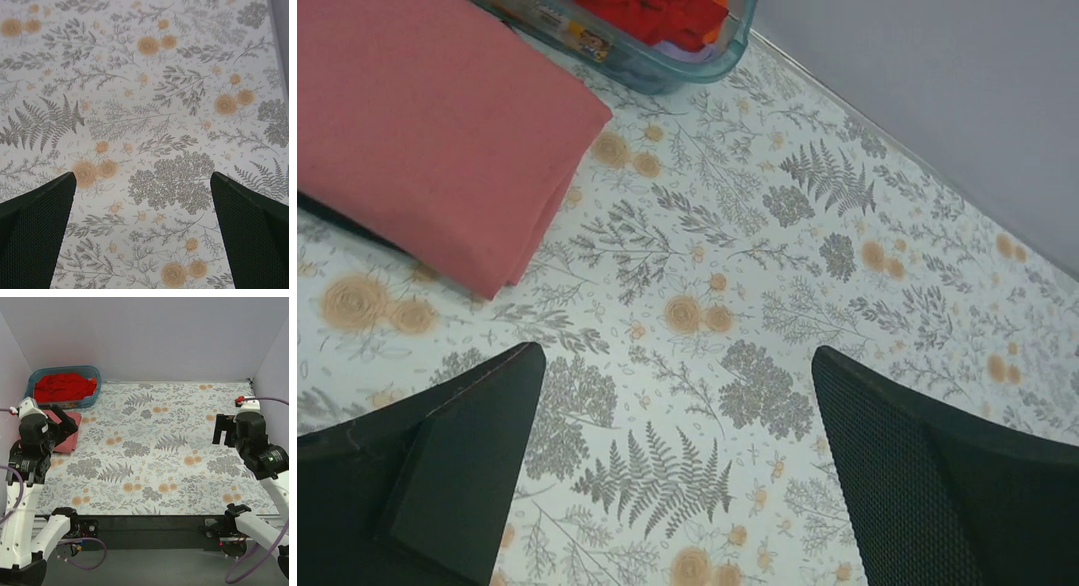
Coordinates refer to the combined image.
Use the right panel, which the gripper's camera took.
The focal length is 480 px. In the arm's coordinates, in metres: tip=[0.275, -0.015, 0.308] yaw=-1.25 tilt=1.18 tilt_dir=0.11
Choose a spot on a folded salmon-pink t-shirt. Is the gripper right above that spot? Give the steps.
Folded salmon-pink t-shirt: at (432, 122)
Where the gripper would land: (521, 394)
Gap right in the image ≈ -0.093 m
Gap up in the image ≈ 0.199 m
Image right, in the arm's axes = (cos(yaw), sin(yaw)) = (cos(-1.25), sin(-1.25)) = (0.315, -0.949)
Image up, in the arm's axes = (-sin(yaw), cos(yaw)) = (0.949, 0.315)
Move = gap right · image right + gap up · image up = -0.093 · (0.315, -0.949) + 0.199 · (0.949, 0.315) = (0.160, 0.151) m
Goal = tip + move = (0.275, -0.015) + (0.160, 0.151) = (0.435, 0.136) m
Length of the move = √(0.160² + 0.151²) = 0.220 m
Lined up (within 0.02 m)? 0.220 ≥ 0.02, so no
